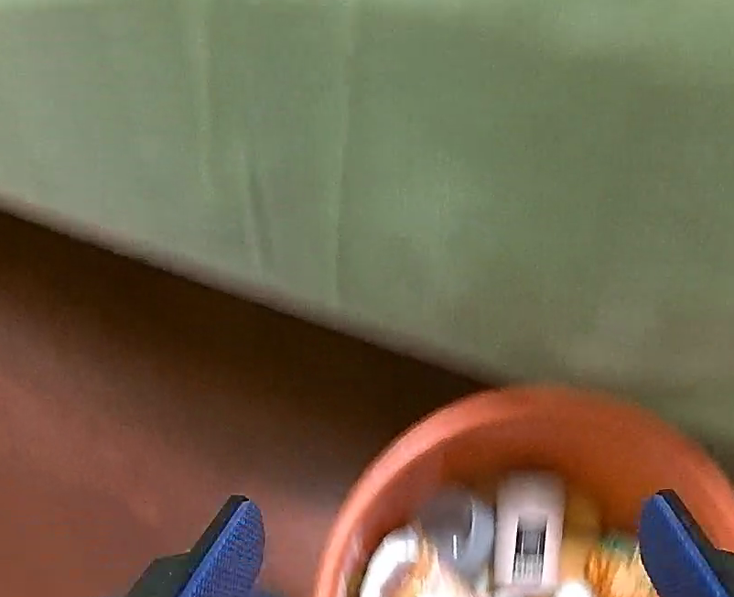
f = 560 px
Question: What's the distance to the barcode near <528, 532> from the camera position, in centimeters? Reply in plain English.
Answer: Measured from the camera, the barcode near <528, 532> is 34.0 cm away.

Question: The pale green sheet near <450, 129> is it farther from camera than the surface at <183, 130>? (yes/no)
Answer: no

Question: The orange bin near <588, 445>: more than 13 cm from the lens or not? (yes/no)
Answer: yes

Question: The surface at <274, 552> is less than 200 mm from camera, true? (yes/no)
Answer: no

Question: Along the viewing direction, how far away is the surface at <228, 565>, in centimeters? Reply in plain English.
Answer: Seen from the camera, the surface at <228, 565> lies at a depth of 9.1 cm.

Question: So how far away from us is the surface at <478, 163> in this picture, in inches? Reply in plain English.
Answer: From the lens, the surface at <478, 163> is about 7.2 in away.

